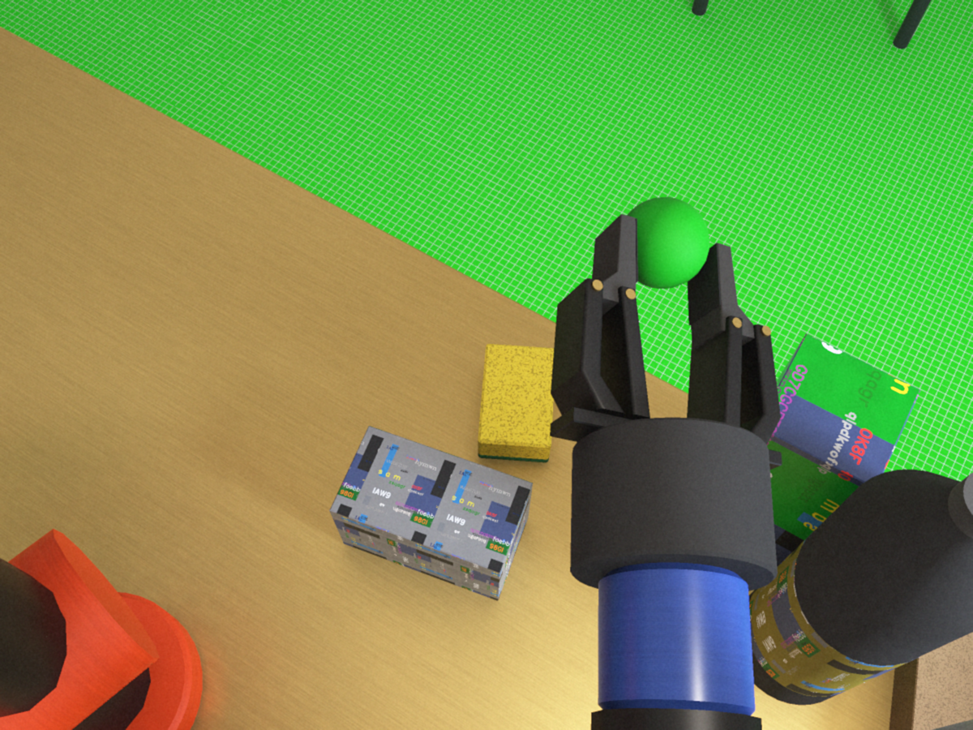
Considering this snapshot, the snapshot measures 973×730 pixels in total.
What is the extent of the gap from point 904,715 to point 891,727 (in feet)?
0.074

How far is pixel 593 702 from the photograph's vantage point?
679 mm

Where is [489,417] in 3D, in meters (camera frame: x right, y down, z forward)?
(0.002, 0.040, 0.742)

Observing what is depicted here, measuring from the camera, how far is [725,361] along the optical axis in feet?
1.290

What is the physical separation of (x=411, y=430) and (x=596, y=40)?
4.127 feet

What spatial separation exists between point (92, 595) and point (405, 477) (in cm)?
22.0

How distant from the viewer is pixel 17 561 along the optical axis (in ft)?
1.782

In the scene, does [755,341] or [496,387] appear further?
[496,387]

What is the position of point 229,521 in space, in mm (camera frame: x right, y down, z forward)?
(-197, 120, 738)

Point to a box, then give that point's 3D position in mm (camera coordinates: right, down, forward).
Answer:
(829, 435), at (201, 42, 565)

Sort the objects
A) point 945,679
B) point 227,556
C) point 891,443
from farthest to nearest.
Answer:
1. point 227,556
2. point 945,679
3. point 891,443

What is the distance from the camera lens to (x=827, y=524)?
20.67 inches

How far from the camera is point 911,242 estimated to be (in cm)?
160.6

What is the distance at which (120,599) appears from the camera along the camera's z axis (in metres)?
0.605

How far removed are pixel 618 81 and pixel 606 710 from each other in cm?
158.4

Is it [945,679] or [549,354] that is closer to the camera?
[945,679]

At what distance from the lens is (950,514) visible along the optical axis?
43.5cm

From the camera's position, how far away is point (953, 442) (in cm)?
144.1
